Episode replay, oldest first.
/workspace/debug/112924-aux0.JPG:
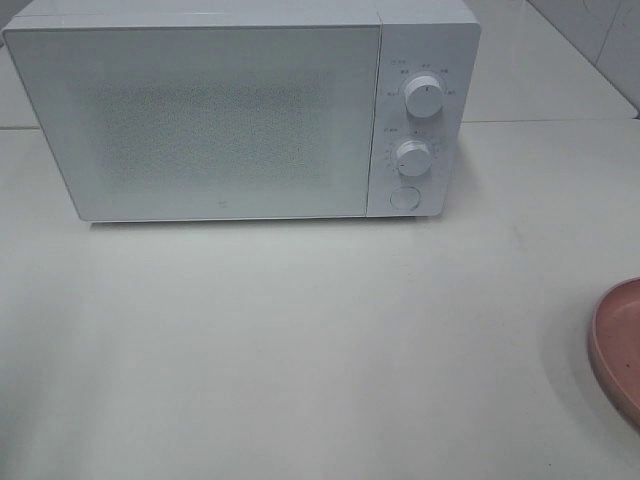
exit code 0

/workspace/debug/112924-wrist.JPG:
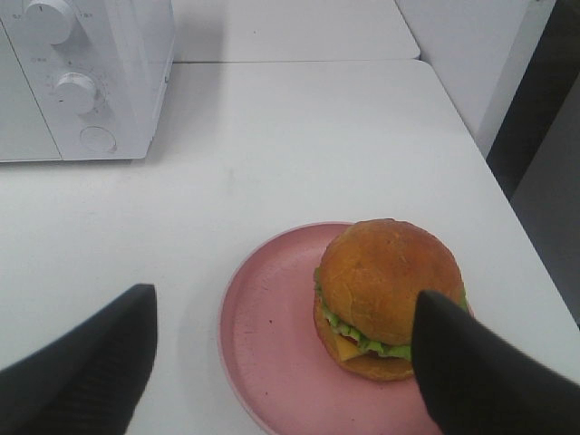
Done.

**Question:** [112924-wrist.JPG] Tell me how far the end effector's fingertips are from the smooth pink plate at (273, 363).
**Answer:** 25.7 centimeters

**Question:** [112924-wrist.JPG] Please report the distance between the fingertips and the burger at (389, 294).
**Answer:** 19.4 centimeters

